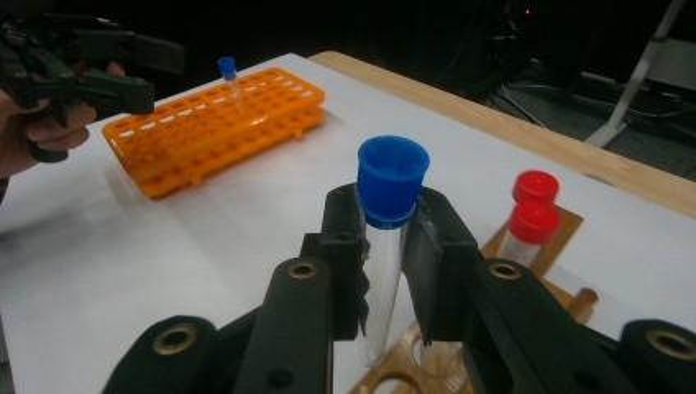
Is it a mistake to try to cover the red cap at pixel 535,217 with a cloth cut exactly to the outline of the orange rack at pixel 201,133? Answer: no
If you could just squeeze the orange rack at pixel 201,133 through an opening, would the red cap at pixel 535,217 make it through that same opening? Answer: yes
